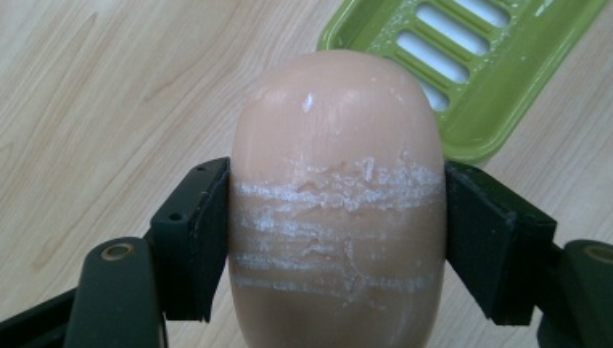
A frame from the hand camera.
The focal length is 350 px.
- the surface at (129, 218) observed depth: 196 mm
- farthest of the peach-coloured oval soap bar at (337, 203) and the surface at (216, 319): The surface at (216, 319)
- the soap dish at (470, 50) depth estimate: 182 mm
- the surface at (238, 12) depth value: 199 mm
- Euclidean the soap dish at (470, 50)–the peach-coloured oval soap bar at (337, 203): 150 mm
- measured depth of the surface at (68, 271): 196 mm
